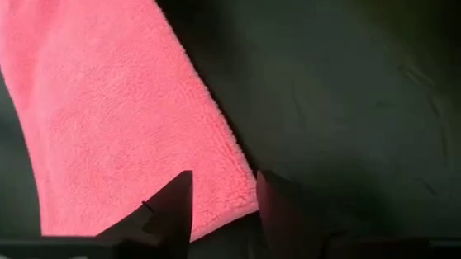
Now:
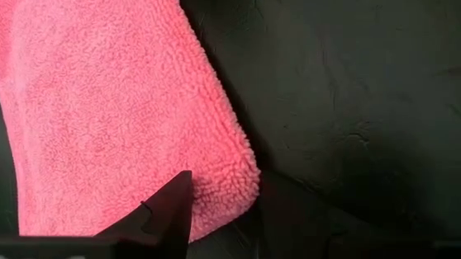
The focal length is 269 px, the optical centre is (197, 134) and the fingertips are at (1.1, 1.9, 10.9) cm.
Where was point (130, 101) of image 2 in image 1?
[145, 127]
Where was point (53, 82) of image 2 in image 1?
[75, 112]
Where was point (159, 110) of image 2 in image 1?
[171, 134]
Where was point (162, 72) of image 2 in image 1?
[174, 104]
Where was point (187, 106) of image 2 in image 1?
[197, 131]
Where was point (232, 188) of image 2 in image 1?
[234, 192]
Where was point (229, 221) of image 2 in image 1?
[232, 219]
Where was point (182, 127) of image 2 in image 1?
[193, 146]
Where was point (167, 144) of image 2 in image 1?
[180, 160]
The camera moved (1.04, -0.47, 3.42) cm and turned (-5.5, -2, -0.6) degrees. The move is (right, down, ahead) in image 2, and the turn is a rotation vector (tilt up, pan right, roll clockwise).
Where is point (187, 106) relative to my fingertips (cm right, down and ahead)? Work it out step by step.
Match in image 1: (197, 131)
Lens distortion: small
With the camera's turn undone = (197, 131) rotated by (5.5, 2, 0.6) degrees = (207, 105)
Shift in x = 207 - 187 = 20 px
Pixels from centre = 207 - 197 = 10 px
Depth = (focal length · move right - pixels from centre · move ahead) / shift = (269 · 1.04 - 10 · 3.42) / 20 = (279.76 - 34.2) / 20 = 245.56 / 20 = 12.3 cm
Right of the camera = (x - centre x) · depth / focal length = (187 - 197) · 12.3 / 269 = -0.5 cm
Down from the camera = (y - centre y) · depth / focal length = (106 - 134) · 12.3 / 269 = -1.3 cm
Offset = (right, down, depth) - fingertips = (-0.5, -1.3, 12.3) - (1.1, 1.9, 10.9) = (-1.6, -3.2, 1.4) cm
Between the fingers? no
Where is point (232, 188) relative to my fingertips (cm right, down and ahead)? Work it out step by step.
Match in image 1: (234, 192)
Lens distortion: small
With the camera's turn undone = (234, 192) rotated by (5.5, 2, 0.6) degrees = (242, 166)
Shift in y = 166 - 188 = -22 px
Pixels from centre = 166 - 134 = 32 px
Depth = (focal length · move down - pixels from centre · move ahead) / shift = (269 · (-0.47) - 32 · 3.42) / (-22) = (-126.43 - 109.44) / (-22) = -235.87 / (-22) = 10.7 cm
Right of the camera = (x - centre x) · depth / focal length = (232 - 197) · 10.7 / 269 = 1.4 cm
Down from the camera = (y - centre y) · depth / focal length = (188 - 134) · 10.7 / 269 = 2.1 cm
Offset = (right, down, depth) - fingertips = (1.4, 2.1, 10.7) - (1.1, 1.9, 10.9) = (0.3, 0.2, -0.2) cm
Between the fingers? yes
